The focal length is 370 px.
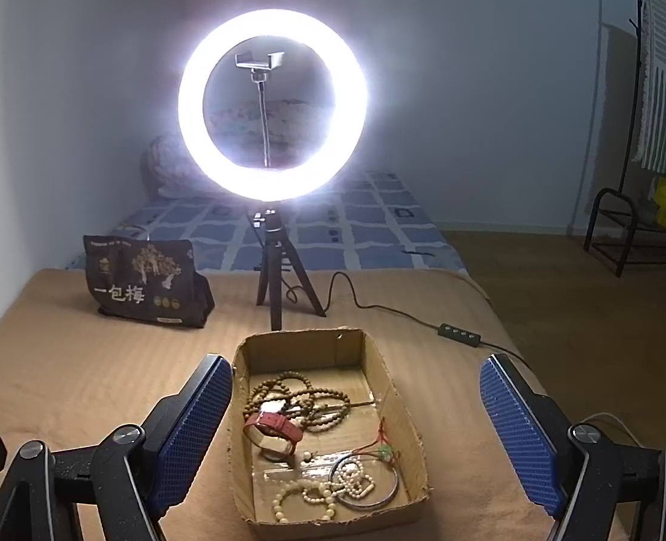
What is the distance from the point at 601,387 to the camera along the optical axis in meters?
0.84

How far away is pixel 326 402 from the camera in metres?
0.43

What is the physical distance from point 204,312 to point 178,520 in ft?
1.17

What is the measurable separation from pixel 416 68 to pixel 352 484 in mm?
1693

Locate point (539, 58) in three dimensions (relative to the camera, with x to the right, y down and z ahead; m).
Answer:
(1.040, -1.079, 1.445)

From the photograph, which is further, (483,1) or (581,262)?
(581,262)

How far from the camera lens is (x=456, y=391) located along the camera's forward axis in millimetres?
455

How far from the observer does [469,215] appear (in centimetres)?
186.6

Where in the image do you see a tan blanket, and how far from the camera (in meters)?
(61, 370), 0.444 meters

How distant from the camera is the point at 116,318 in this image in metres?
0.58

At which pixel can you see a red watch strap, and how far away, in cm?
[273, 428], 33.9 cm

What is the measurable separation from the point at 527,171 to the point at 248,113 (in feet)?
4.78

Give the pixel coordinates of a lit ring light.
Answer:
[273, 105]

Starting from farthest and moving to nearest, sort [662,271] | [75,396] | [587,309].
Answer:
[662,271], [587,309], [75,396]

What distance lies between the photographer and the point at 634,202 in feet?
4.27

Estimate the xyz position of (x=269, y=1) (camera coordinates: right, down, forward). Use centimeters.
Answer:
(-31.0, -120.5, 133.3)

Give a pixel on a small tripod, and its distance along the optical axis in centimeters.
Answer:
(278, 279), 54.0 centimeters

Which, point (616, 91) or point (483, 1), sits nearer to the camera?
point (483, 1)

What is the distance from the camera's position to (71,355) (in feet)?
1.57

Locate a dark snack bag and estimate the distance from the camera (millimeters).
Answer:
(141, 289), 562 millimeters

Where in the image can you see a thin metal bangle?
[369, 485]

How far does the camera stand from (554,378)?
905 millimetres

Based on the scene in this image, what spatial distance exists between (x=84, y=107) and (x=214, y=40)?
673 mm
